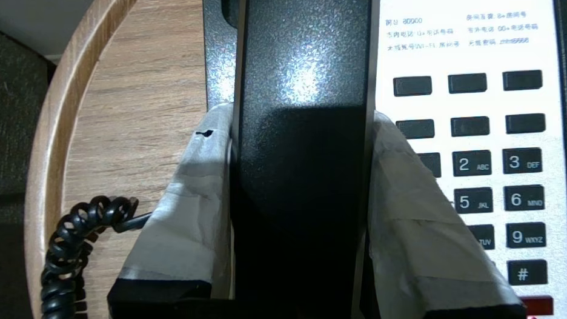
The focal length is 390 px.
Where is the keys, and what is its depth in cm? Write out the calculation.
Pixel: (524, 161)
Edge pixels: (503, 161), (541, 159)
Size in pixels = √((541 − 503)² + (161 − 159)²) = 38 px
Real size ≈ 1.5 cm
Distance from the camera = focal length × real size ÷ size in pixels = 390 × 1.5 ÷ 38 = 15.4 cm
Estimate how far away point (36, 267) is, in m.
0.19
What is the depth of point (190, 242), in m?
0.08
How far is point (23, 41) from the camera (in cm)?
69.3
